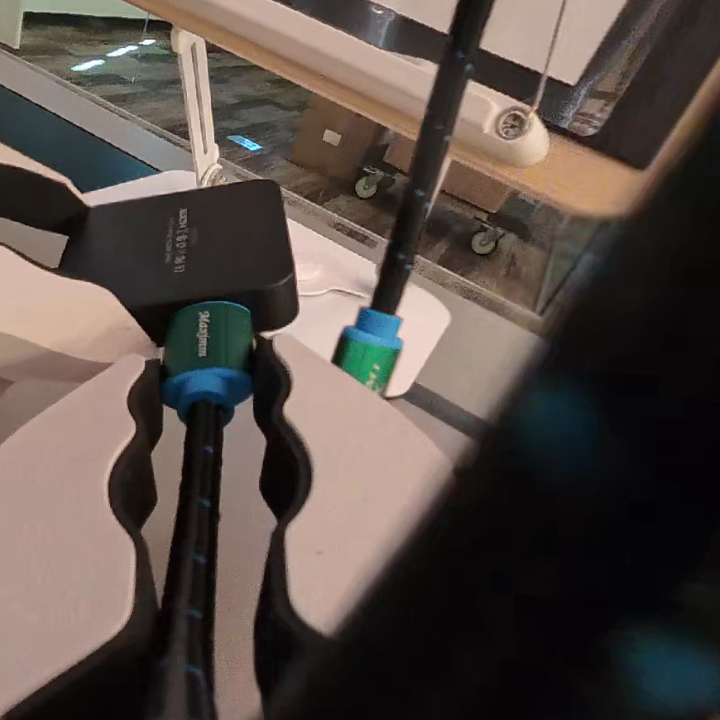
Pixel (690, 261) is at a depth of 37mm.
The switch at (188, 242) sits 166mm from the camera.
With pixel (136, 703) set to zero depth, pixel (88, 327) sits at 61mm.
The distance from the switch at (188, 242) to pixel (136, 703) is 120mm.
The vector from pixel (393, 306) to pixel (321, 261) has a length of 280mm.
Seen from the camera, pixel (321, 261) lies at a depth of 442mm.
The actual distance between pixel (88, 327) and pixel (690, 261) is close to 119mm.
Between pixel (393, 306) and pixel (610, 171), the nearer to the camera turns out to be pixel (393, 306).
